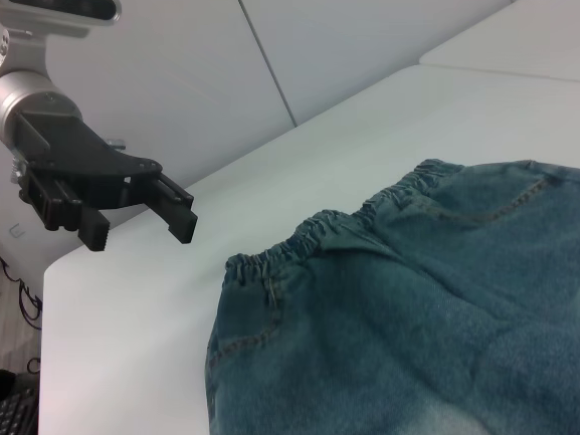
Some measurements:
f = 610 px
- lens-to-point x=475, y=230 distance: 44 centimetres
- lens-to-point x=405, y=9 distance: 89 centimetres
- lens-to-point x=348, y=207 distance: 59 centimetres
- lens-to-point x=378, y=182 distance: 61 centimetres
